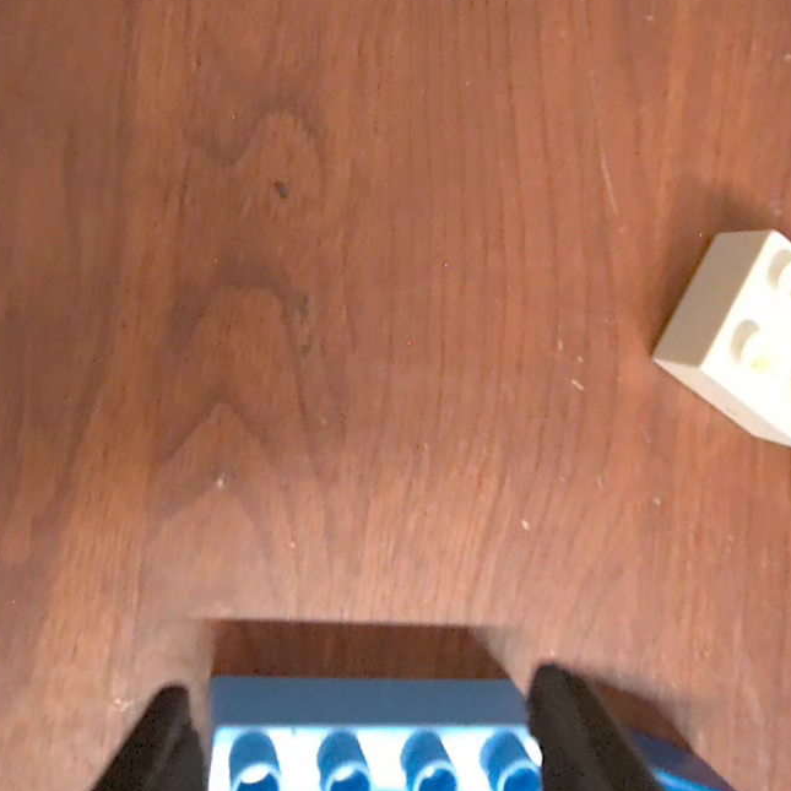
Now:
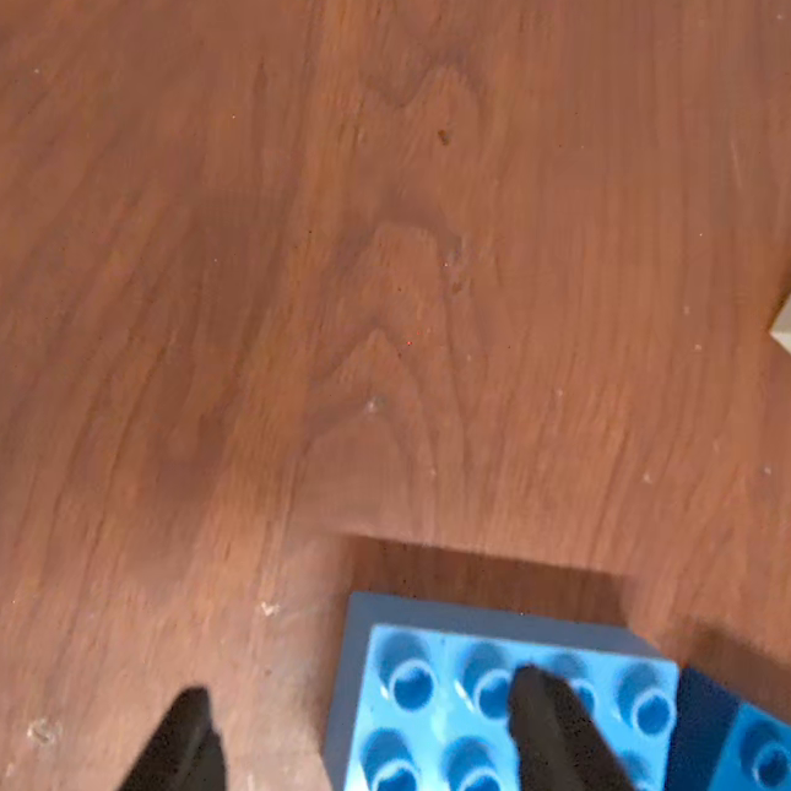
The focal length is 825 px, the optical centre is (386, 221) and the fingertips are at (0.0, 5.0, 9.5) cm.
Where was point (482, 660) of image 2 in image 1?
[337, 751]
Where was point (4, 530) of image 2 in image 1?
out of view
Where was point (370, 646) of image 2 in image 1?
[216, 750]
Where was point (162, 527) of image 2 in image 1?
[1, 634]
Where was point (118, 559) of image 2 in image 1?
out of view
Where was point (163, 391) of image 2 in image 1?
out of view
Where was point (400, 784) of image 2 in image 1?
out of view
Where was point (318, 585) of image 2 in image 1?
[175, 675]
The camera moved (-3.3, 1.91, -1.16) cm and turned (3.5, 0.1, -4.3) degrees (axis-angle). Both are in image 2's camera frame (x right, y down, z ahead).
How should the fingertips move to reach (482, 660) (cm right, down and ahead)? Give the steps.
In image 1: (337, 751)
Lens distortion: small
With the camera's turn undone = (337, 751) rotated by (-3.5, -0.1, 4.3) degrees = (290, 820)
Disparity in x = 290 - 482 = -192 px
Pixels from centre = 290 - 386 = -96 px
Depth = (focal length * move right - pixels from centre * move ahead) / disparity = (825 * (-3.3) - (-96) * (-1.16)) / (-192) = (-2722.5 - 111.36) / (-192) = -2833.86 / (-192) = 14.8 cm
Right of the camera: about 1.7 cm
Down from the camera: about 7.3 cm
Offset = (right, down, depth) - fingertips = (1.7, 7.3, 14.8) - (0.0, 5.0, 9.5) = (1.7, 2.3, 5.3) cm
Between the fingers? no
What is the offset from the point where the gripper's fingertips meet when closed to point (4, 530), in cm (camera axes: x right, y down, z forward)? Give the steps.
In image 1: out of view, so can't triangulate
Estimated depth: about 15.1 cm
Right of the camera: about -7.0 cm
Down from the camera: about 5.3 cm
Offset = (right, down, depth) - fingertips = (-7.0, 5.3, 15.1) - (0.0, 5.0, 9.5) = (-7.0, 0.3, 5.6) cm
Between the fingers? no
